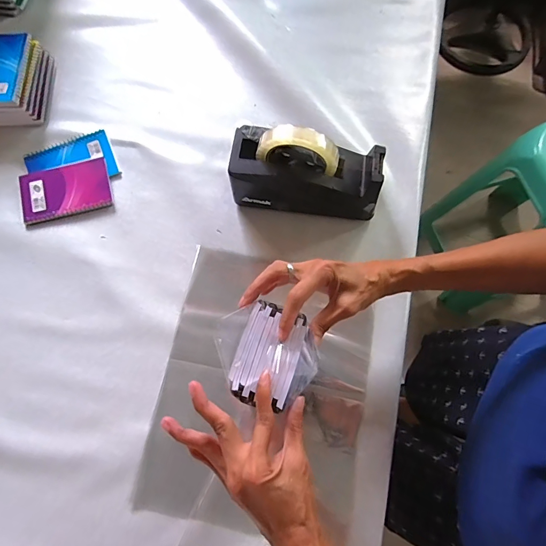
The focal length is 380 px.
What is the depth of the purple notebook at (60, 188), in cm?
56.8
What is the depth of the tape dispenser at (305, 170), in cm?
49.9
